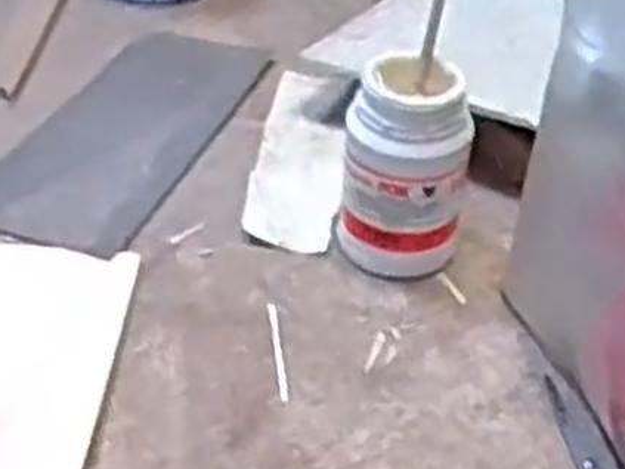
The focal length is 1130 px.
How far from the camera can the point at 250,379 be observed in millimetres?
665

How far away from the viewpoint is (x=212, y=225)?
0.77m

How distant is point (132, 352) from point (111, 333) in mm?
21

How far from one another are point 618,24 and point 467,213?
225 mm

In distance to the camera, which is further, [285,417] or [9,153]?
[9,153]

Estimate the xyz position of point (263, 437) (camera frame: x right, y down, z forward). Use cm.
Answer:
(-2.7, 11.2, 63.2)

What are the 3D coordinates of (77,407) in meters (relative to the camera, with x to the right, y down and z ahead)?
(-0.130, 0.096, 0.640)

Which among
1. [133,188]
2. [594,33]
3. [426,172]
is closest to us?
[594,33]

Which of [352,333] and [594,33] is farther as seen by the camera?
[352,333]

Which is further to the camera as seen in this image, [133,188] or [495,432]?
[133,188]

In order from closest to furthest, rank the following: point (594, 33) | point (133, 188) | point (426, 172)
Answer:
point (594, 33) → point (426, 172) → point (133, 188)

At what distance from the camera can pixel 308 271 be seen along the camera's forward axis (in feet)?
2.42

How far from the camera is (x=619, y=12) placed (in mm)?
584

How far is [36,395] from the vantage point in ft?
2.12

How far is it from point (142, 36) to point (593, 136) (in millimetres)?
464

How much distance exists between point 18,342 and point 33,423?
0.219 feet

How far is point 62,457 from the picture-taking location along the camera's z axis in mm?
610

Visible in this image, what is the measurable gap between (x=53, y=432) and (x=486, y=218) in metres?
0.33

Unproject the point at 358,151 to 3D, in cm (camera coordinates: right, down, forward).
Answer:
(2.8, -5.1, 70.0)

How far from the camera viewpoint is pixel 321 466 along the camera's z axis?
0.62m

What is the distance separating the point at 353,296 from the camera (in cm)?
72.0

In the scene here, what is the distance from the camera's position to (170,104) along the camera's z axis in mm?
879

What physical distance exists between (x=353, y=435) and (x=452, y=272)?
6.13 inches
